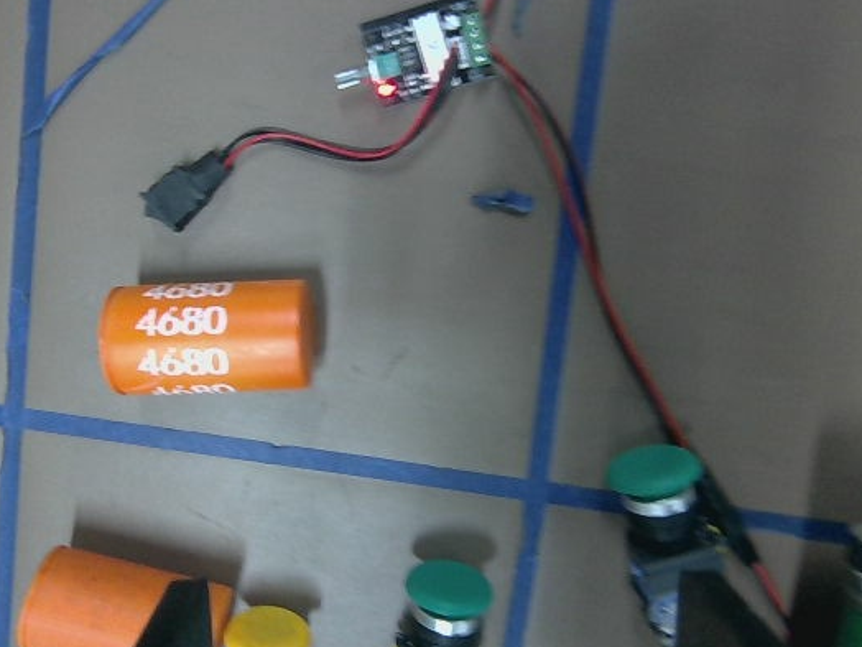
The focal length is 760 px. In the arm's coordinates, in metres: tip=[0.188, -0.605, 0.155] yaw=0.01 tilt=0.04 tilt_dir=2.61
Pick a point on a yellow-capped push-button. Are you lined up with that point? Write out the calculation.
Yellow-capped push-button: pixel (268, 637)
Where the gripper would land: (423, 408)
Offset right in the picture ~ -0.069 m
Offset up in the picture ~ -0.096 m
Picture right, in the arm's axes = (cos(yaw), sin(yaw)) = (cos(0.01), sin(0.01)) = (1.000, 0.010)
Picture up, in the arm's axes = (-sin(yaw), cos(yaw)) = (-0.010, 1.000)
Move = offset right * picture right + offset up * picture up = -0.069 * (1.000, 0.010) + (-0.096) * (-0.010, 1.000) = (-0.068, -0.097) m
Target = tip + move = (0.188, -0.605) + (-0.068, -0.097) = (0.120, -0.702) m
Length of the move = sqrt((-0.068)**2 + (-0.097)**2) = 0.118 m
Lined up (within 0.02 m)? 0.118 >= 0.02, so no
